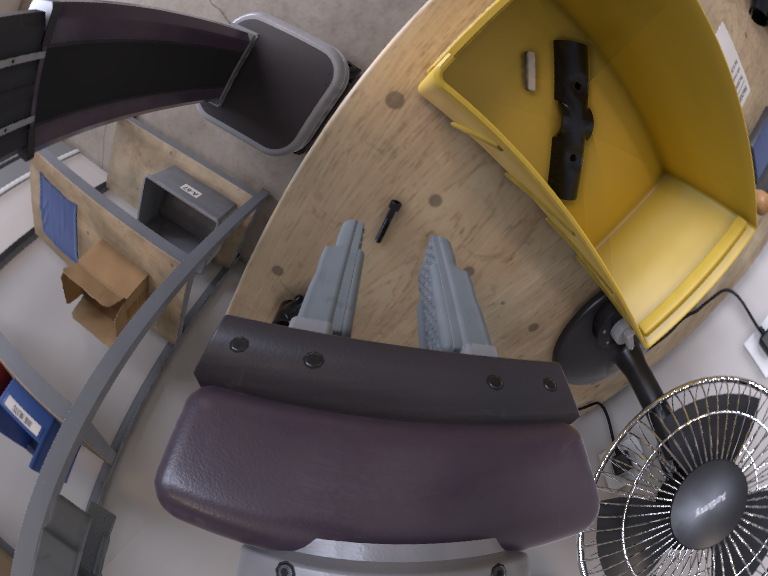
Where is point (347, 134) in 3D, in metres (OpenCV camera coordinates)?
(-0.028, -0.116, 0.198)

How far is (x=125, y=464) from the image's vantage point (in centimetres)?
48.7

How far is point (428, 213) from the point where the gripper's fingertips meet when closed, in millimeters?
99

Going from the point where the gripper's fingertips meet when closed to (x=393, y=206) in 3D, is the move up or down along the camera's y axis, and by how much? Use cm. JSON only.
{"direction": "up", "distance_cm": 4.5}

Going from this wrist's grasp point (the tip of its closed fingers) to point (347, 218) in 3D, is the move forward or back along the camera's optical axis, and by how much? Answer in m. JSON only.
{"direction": "forward", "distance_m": 0.088}

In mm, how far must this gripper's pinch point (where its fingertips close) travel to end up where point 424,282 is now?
25

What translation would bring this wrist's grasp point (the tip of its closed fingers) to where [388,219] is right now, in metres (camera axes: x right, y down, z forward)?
(-0.001, -0.036, 0.080)

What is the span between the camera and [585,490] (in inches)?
1.63

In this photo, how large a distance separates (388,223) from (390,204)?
1.7 centimetres

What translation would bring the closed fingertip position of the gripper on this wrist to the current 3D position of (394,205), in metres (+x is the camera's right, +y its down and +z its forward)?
(0.004, -0.046, 0.070)

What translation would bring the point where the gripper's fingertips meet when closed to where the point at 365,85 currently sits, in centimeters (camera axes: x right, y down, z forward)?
(-1.8, -12.7, 2.2)

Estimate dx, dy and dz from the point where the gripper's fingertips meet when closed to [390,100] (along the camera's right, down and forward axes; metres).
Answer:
(0.000, -0.117, 0.029)

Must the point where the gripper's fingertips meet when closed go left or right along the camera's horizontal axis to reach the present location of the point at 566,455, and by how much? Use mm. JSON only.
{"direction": "right", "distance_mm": 36}

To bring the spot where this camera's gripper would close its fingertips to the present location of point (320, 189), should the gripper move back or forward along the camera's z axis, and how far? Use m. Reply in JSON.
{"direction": "forward", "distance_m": 0.073}

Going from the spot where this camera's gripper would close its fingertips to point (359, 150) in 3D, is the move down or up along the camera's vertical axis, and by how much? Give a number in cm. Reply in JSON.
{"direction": "up", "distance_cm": 8.6}

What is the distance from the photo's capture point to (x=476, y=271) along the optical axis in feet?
0.879

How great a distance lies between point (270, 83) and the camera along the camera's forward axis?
663 millimetres

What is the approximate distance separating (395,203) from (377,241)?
1.55 inches

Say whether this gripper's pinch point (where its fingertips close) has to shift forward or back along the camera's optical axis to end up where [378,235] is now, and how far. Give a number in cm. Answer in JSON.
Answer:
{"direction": "forward", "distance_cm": 9.2}
